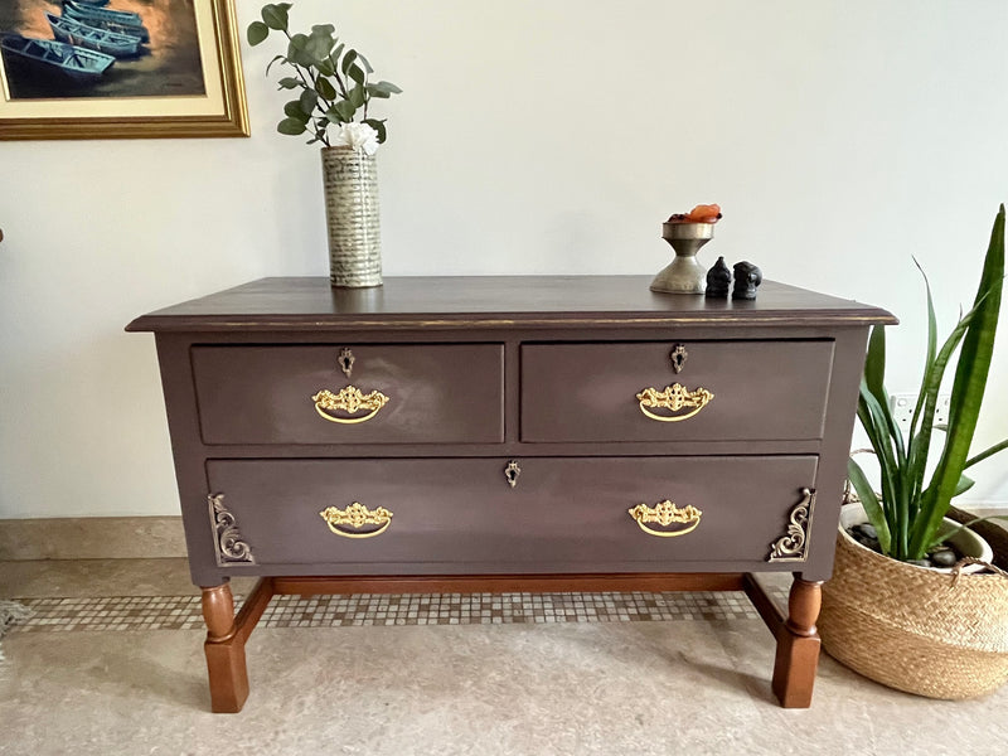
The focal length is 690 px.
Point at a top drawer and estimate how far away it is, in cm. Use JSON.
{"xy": [670, 410], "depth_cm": 103.3}
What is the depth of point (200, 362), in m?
1.01
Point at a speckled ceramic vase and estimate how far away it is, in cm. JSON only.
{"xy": [352, 217], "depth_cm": 122.3}
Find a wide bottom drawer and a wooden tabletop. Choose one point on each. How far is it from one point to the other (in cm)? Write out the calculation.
Wide bottom drawer: pixel (504, 512), depth ≈ 108.3 cm
Wooden tabletop: pixel (498, 301), depth ≈ 108.6 cm
Offset across the image ≈ 32.9 cm
Depth offset = 108.6 - 108.3 = 0.3 cm
Straight-line distance = √(offset across the image² + depth offset²) = √(32.9² + 0.3²) = 32.9 cm
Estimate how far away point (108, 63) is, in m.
1.36
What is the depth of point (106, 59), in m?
1.36
